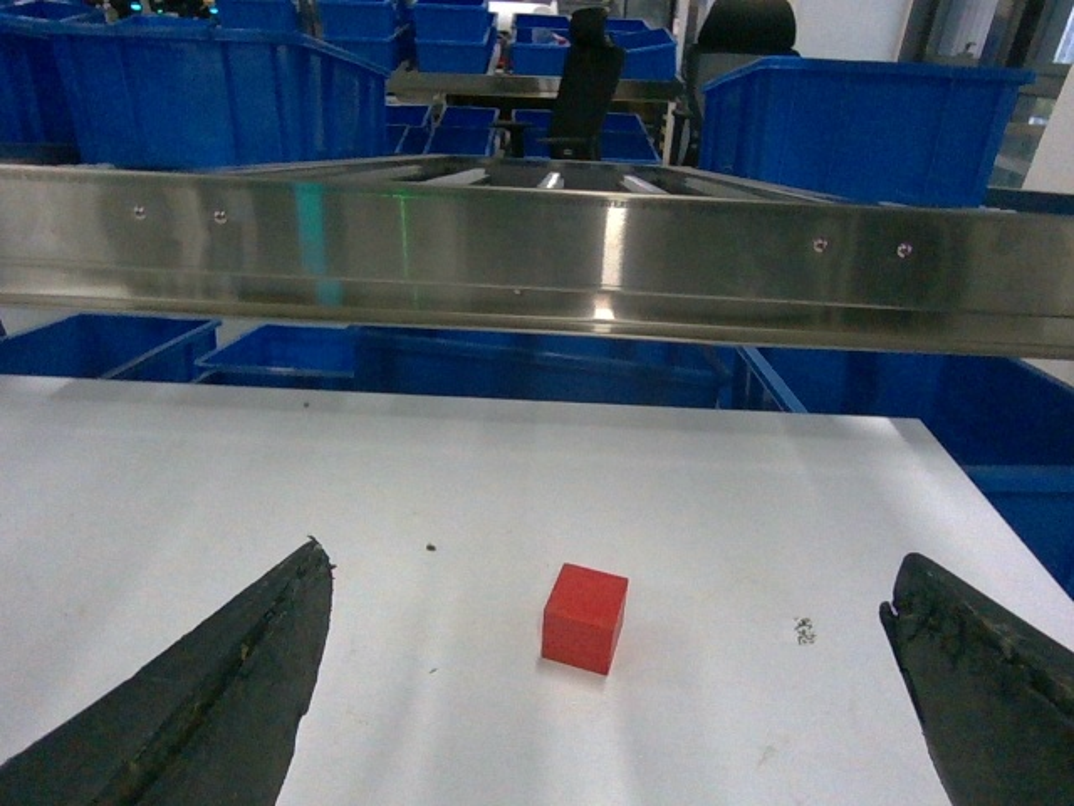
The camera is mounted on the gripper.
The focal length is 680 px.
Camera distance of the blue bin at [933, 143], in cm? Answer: 90.0 cm
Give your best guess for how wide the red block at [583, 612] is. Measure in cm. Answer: 3.6 cm
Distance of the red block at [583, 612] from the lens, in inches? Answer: 12.8 in
